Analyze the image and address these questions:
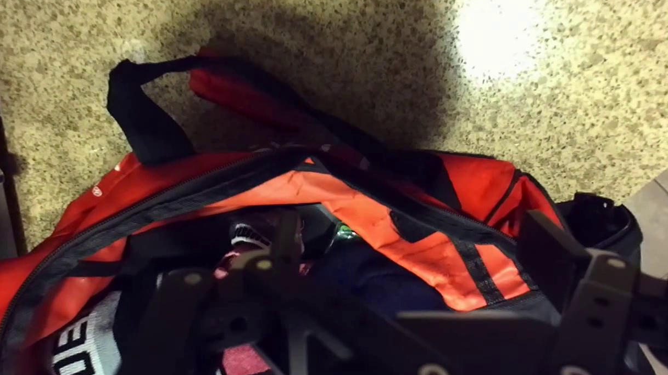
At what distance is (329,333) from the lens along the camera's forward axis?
0.083 metres

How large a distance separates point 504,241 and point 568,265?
16.5 cm

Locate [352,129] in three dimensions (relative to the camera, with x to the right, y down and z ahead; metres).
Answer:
(0.016, -0.049, 0.341)

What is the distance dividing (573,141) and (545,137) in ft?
0.079

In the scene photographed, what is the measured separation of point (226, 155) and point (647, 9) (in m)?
0.341

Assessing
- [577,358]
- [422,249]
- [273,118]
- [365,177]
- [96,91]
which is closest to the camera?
[577,358]

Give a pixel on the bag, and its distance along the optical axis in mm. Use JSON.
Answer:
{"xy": [479, 183], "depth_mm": 318}

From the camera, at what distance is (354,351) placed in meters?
0.077

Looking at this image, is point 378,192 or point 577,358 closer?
point 577,358

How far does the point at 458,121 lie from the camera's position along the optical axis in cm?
35.2

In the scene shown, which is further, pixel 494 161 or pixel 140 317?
pixel 140 317

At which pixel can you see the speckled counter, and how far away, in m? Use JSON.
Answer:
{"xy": [602, 118], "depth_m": 0.340}

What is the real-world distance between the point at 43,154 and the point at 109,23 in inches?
5.97

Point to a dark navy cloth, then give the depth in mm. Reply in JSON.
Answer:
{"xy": [377, 276], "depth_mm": 324}

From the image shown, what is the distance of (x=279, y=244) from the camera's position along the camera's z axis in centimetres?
12.8

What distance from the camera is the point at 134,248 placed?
0.405 m

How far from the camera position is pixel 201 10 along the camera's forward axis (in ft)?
1.128

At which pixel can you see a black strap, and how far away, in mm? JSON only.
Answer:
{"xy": [146, 123], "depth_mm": 258}

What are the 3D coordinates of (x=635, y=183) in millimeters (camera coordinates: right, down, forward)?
(266, -3, 354)

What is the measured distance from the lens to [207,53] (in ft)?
1.145

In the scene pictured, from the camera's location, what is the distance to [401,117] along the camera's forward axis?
0.356 meters
